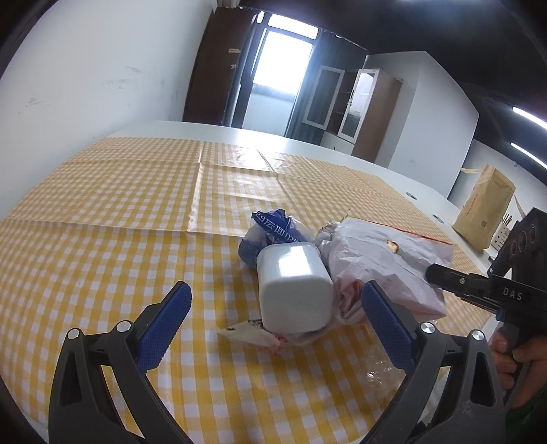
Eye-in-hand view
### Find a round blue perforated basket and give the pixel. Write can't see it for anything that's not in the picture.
can't see it

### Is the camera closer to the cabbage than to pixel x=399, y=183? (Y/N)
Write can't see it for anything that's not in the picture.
can't see it

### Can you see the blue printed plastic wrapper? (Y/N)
Y

